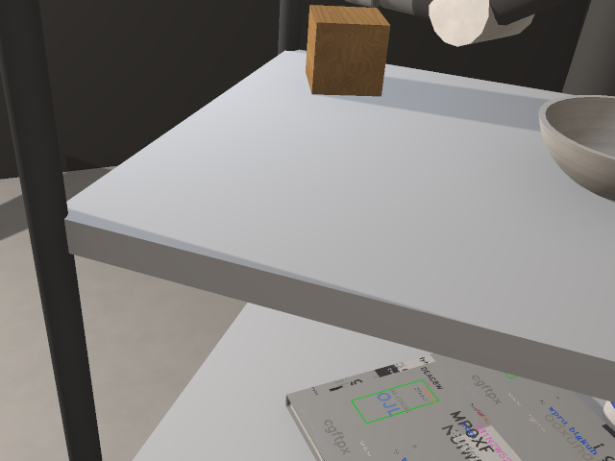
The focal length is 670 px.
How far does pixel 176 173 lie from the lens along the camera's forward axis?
291 mm

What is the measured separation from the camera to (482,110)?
383 mm

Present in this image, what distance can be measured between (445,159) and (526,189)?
0.041 meters

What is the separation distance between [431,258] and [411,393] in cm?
19.9

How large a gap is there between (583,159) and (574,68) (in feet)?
1.150

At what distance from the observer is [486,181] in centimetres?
30.4

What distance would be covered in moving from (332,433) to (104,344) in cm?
148.7

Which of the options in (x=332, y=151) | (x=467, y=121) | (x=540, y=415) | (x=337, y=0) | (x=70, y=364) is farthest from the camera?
(x=337, y=0)

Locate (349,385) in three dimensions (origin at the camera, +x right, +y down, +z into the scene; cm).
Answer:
(2.6, 9.8, 42.3)

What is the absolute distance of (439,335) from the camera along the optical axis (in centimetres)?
22.0

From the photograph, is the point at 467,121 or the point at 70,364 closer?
the point at 70,364

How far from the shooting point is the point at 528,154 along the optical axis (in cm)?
33.4

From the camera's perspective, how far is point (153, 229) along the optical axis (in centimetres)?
25.1

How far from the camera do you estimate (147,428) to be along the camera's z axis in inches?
60.10

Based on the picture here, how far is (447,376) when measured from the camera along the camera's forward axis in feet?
1.432

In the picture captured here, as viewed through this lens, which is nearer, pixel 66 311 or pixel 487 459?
pixel 66 311

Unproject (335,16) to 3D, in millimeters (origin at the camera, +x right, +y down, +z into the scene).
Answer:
(16, -121, 380)
